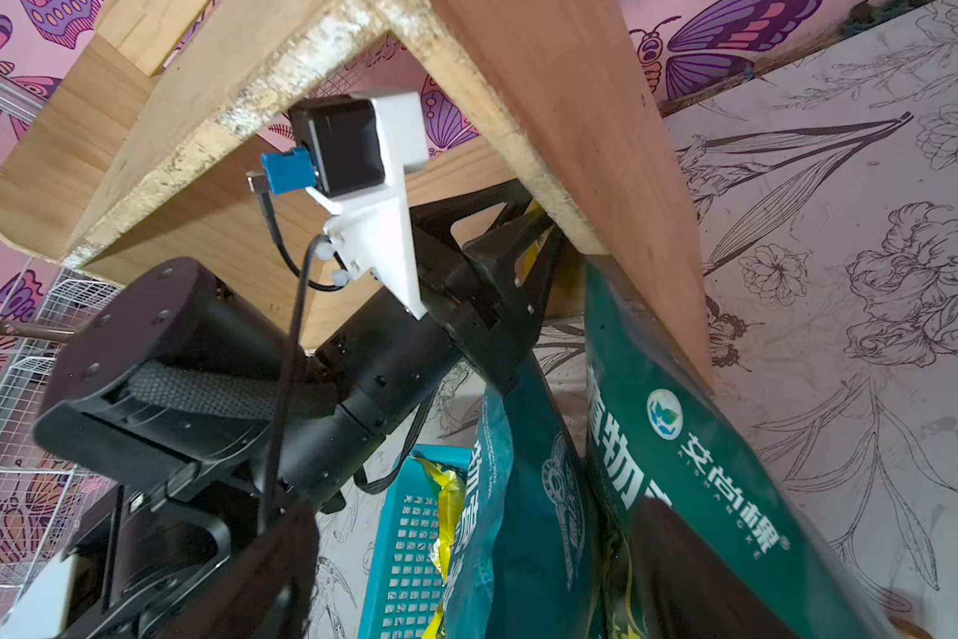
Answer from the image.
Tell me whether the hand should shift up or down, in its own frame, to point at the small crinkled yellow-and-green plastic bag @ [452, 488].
down

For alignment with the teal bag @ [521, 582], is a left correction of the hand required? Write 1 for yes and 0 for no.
0

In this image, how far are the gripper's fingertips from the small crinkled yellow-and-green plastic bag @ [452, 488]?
about 347 millimeters

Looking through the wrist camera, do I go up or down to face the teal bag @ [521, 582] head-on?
down

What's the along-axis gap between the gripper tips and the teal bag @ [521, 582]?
about 41 millimeters

